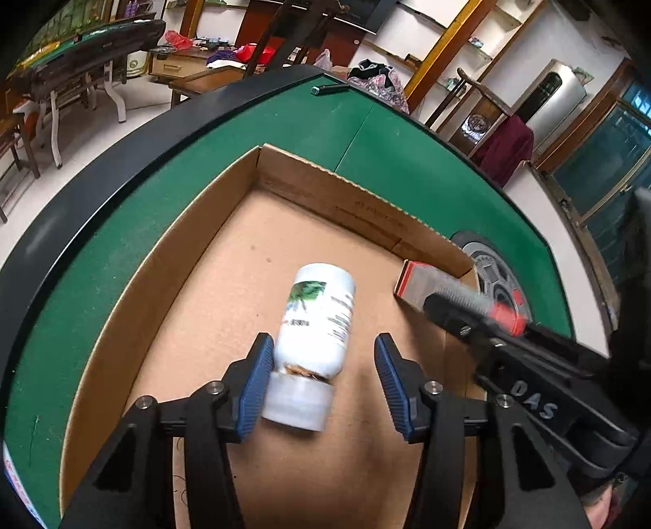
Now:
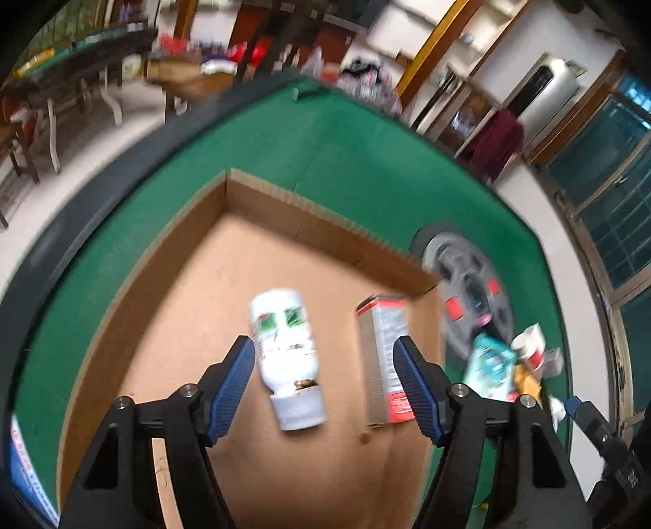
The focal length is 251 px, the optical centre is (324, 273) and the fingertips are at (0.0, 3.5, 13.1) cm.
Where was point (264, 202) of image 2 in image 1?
[301, 173]
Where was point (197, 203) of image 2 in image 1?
[228, 175]
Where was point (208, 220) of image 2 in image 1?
[237, 197]
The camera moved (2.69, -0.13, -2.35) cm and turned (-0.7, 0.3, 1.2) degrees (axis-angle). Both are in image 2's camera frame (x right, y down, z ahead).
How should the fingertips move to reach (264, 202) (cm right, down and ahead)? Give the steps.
Match in image 1: (301, 173)
Lens distortion: small
Corrected for the turn = (301, 173) rotated by (0.7, -0.3, -1.2) degrees = (297, 170)
Disparity in x = 297 - 264 = 33 px
Pixels from centre = 297 - 324 = -27 px
Depth = (focal length * move right - pixels from centre * move ahead) / disparity = (251 * 2.69 - (-27) * (-2.35)) / 33 = (675.19 - 63.45) / 33 = 611.74 / 33 = 18.5 cm
Right of the camera ≈ -4.6 cm
Down from the camera ≈ -5.6 cm
Offset = (right, down, depth) - fingertips = (-4.6, -5.6, 18.5) - (0.0, 3.5, 13.1) = (-4.6, -9.1, 5.4) cm
Is that point where the fingertips would close? no
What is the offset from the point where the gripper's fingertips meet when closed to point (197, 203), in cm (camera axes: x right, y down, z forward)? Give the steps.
Match in image 1: (228, 175)
Lens distortion: too large to triangulate
Estimated depth ≈ 14.7 cm
Right of the camera ≈ -8.5 cm
Down from the camera ≈ -4.7 cm
Offset = (right, down, depth) - fingertips = (-8.5, -4.7, 14.7) - (0.0, 3.5, 13.1) = (-8.5, -8.2, 1.6) cm
Is that point where the fingertips would close? no
